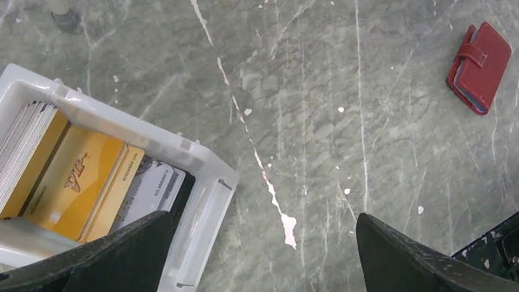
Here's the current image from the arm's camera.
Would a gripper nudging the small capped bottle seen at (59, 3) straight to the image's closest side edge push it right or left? left
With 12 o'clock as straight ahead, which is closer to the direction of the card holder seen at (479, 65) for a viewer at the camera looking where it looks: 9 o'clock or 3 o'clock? 3 o'clock
